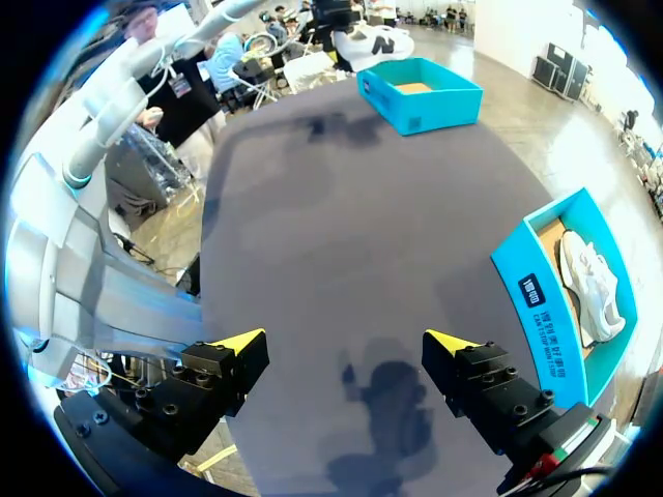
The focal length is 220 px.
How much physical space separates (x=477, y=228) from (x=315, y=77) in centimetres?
236.1

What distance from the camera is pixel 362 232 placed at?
445 millimetres

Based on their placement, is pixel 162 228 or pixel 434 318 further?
pixel 162 228

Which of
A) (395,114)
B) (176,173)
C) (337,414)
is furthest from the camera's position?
(176,173)

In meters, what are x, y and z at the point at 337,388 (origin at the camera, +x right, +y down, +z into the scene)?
(-0.015, 0.235, 0.330)

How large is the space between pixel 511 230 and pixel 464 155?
245mm

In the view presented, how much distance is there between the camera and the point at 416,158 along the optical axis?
508 mm

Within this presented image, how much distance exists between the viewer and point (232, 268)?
0.464 metres

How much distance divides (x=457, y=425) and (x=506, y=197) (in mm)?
516

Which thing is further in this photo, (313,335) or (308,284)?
(308,284)

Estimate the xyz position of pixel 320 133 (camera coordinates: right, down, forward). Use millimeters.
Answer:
(-80, -387, 615)

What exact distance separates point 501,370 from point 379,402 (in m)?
0.322

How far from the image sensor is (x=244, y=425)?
1.024 feet

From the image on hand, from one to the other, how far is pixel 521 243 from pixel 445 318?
0.187 meters

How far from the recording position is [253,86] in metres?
1.895

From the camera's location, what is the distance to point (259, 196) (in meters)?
0.542

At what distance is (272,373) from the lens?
35.6 centimetres

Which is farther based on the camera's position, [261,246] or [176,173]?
[176,173]

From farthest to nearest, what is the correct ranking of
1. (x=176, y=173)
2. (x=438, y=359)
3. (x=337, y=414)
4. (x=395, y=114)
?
(x=176, y=173) → (x=395, y=114) → (x=337, y=414) → (x=438, y=359)

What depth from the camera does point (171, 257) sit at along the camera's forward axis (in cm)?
156.7

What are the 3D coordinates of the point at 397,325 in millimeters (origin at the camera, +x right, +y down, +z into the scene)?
(90, 124, 360)

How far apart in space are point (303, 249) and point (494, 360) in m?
0.419

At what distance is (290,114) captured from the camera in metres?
0.714
